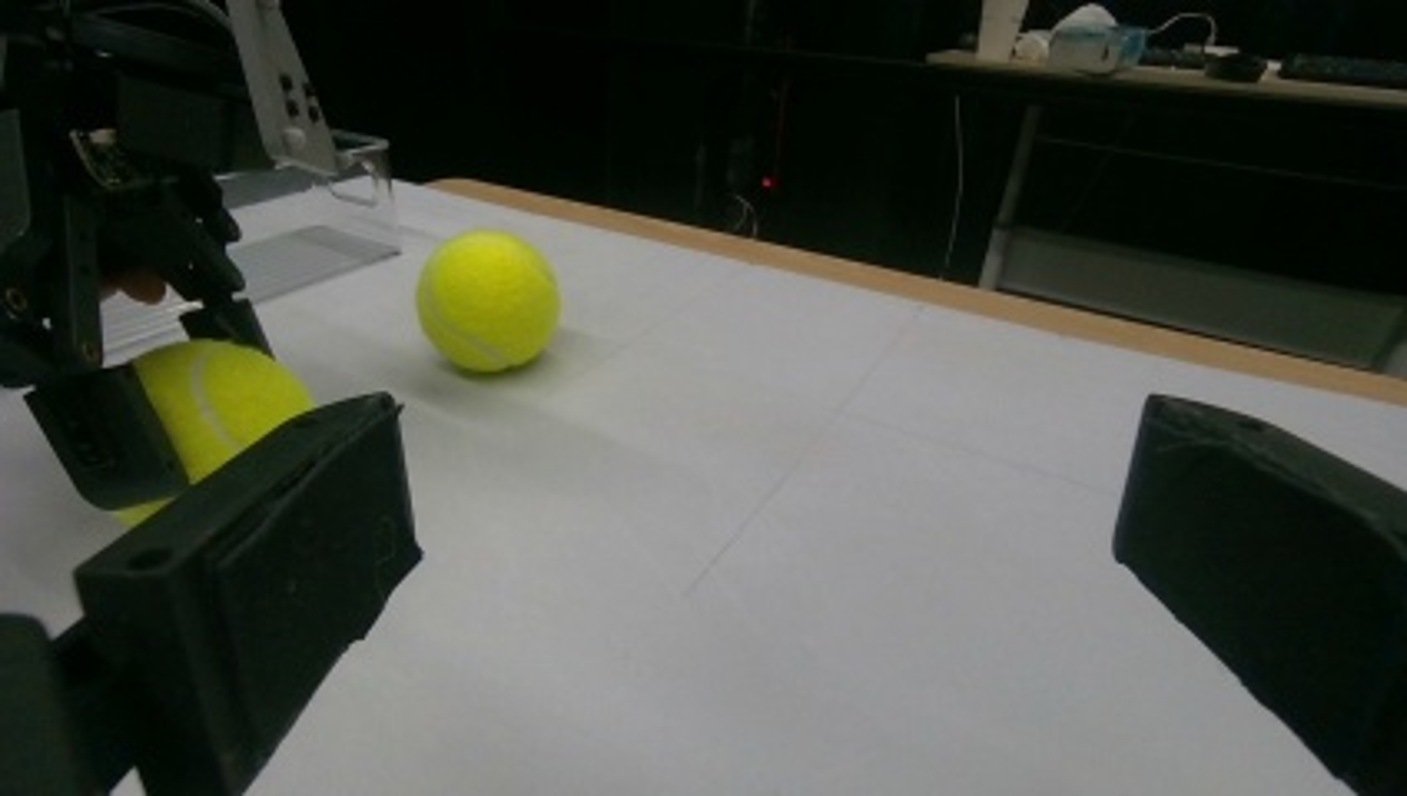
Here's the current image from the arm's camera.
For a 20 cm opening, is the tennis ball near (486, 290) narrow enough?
Yes.

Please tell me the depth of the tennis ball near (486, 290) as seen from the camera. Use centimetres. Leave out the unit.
31.5

